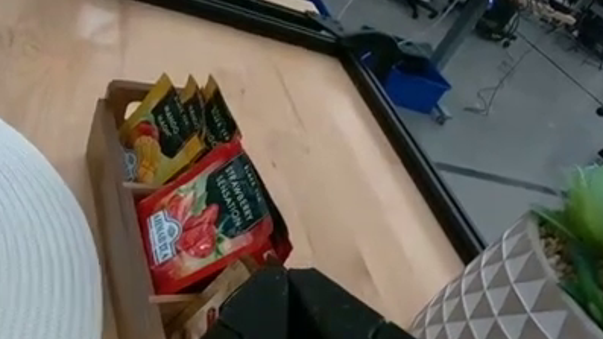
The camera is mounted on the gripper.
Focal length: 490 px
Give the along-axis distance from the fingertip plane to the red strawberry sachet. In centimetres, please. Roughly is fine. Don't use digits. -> thirteen centimetres
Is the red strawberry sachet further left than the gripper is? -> yes
